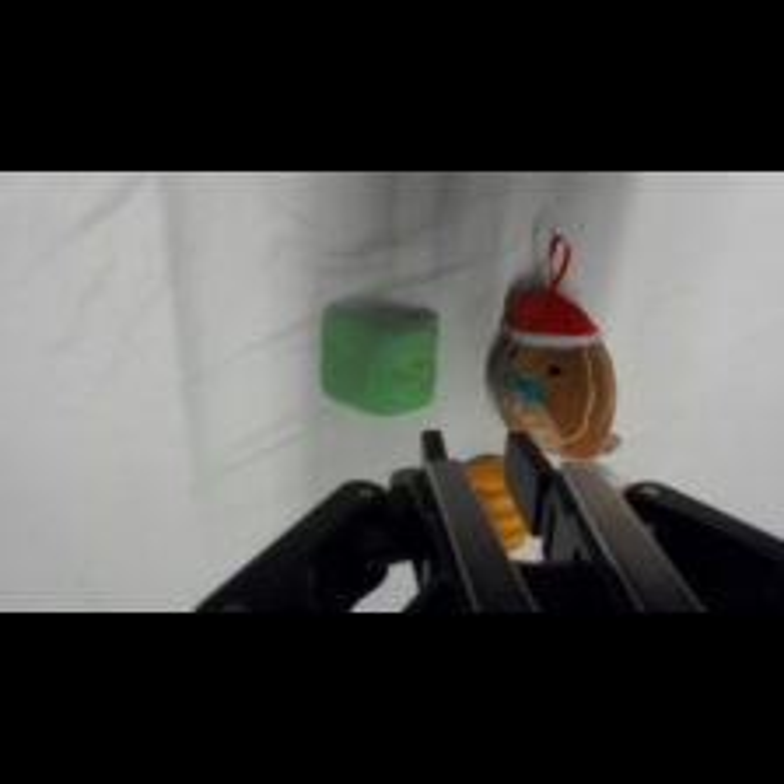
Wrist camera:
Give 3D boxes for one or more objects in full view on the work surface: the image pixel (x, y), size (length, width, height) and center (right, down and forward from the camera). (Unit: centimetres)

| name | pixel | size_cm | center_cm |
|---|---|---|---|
| gingerbread plush ornament | [554, 379] | [15.6, 8.2, 9.1] | [12.7, -3.7, 34.1] |
| green cube | [376, 362] | [10.0, 8.4, 3.9] | [-1.0, -2.7, 36.6] |

